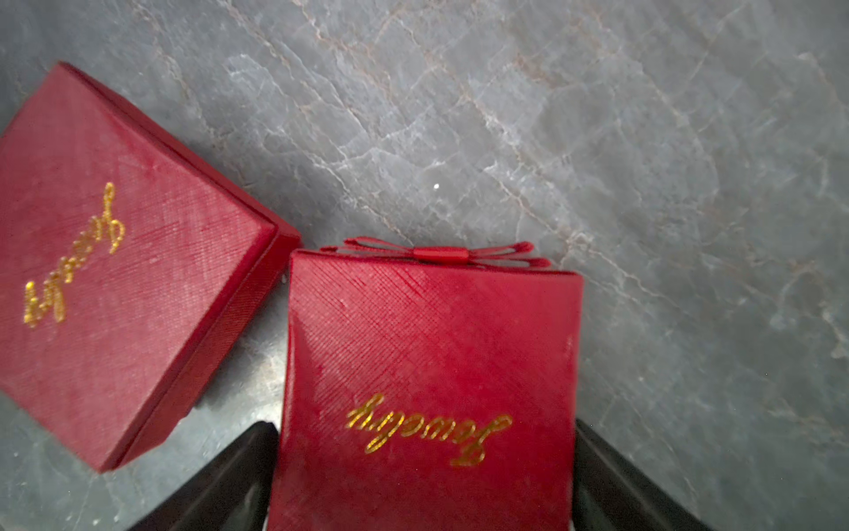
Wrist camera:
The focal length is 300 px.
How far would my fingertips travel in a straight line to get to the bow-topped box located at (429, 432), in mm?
18mm, roughly.
